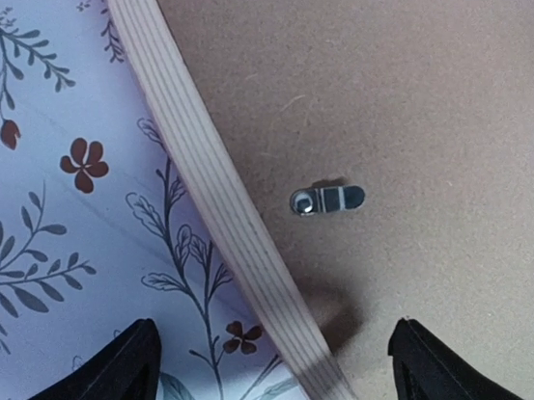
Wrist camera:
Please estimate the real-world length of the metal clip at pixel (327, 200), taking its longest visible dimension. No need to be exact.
3 cm
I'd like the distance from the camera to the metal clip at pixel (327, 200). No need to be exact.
11 cm
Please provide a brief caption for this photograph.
Small metal piece beside a striped strip and floral surface
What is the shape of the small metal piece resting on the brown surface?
It is a narrow, elongated strip with rounded ends.
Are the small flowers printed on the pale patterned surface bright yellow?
No, they are reddish-brown.
